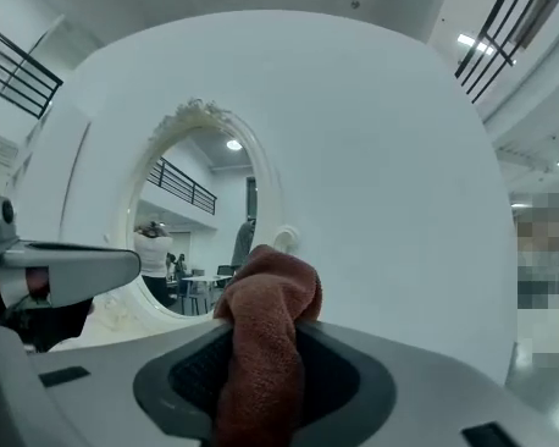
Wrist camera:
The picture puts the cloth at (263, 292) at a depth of 9.4 cm.
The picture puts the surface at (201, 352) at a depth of 6.4 cm.
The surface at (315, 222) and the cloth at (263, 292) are 35.3 cm apart.
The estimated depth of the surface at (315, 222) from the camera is 43.3 cm.
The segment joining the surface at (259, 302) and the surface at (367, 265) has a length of 38.2 cm.
